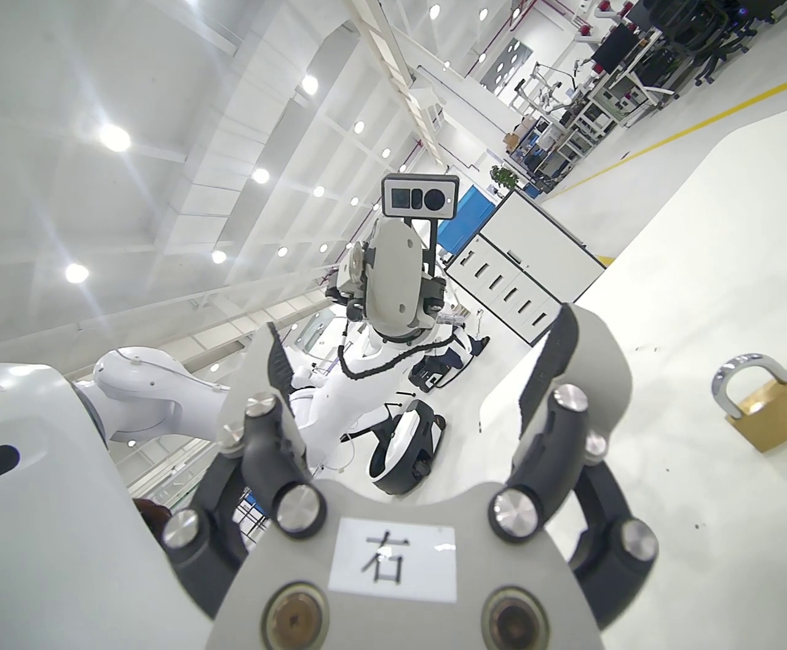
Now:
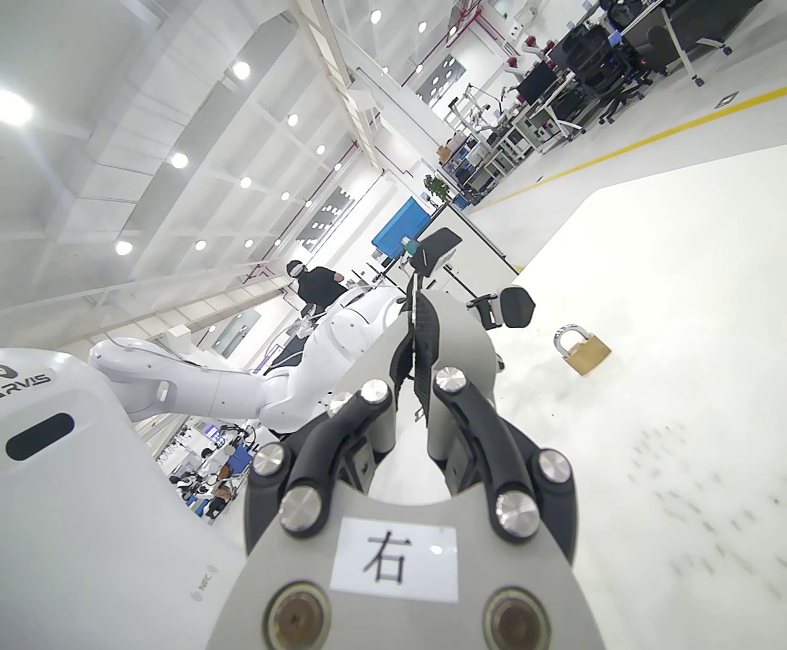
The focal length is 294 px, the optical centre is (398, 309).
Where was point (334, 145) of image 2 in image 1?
[399, 147]
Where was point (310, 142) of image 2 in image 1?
[376, 147]
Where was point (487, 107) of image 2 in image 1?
[558, 85]
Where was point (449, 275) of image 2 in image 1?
[518, 270]
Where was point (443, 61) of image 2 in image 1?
[507, 46]
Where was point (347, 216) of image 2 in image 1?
hidden
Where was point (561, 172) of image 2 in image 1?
[655, 143]
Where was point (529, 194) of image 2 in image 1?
[616, 172]
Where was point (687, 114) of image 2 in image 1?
out of view
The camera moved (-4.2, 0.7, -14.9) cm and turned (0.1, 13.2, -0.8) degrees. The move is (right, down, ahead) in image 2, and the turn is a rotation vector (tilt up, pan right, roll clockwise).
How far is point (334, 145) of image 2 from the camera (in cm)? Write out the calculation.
Same point in image 1: (399, 147)
Lens distortion: small
Corrected for the turn = (399, 147) rotated by (-0.1, -13.2, 0.8) degrees = (332, 143)
Parallax in x = 332 - 334 = -2 px, too small to triangulate
Depth by eye: about 568.9 cm
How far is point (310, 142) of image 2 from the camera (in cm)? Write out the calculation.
Same point in image 1: (376, 147)
Lens distortion: small
Corrected for the turn = (376, 147) rotated by (-0.1, -13.2, 0.8) degrees = (308, 140)
Parallax in x = 308 - 310 = -2 px, too small to triangulate
Depth by eye: about 514.6 cm
